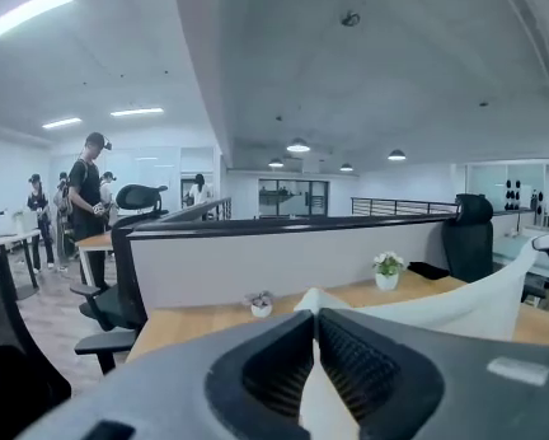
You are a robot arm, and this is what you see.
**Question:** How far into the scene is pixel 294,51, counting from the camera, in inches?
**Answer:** 99.7 inches

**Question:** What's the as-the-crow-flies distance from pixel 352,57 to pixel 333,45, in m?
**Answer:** 0.453 meters

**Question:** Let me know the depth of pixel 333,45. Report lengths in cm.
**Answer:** 226.9 centimeters

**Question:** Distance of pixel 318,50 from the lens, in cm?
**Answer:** 244.0 centimeters

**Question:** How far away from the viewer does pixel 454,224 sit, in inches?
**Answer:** 29.2 inches

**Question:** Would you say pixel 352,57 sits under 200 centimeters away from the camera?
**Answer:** Nope

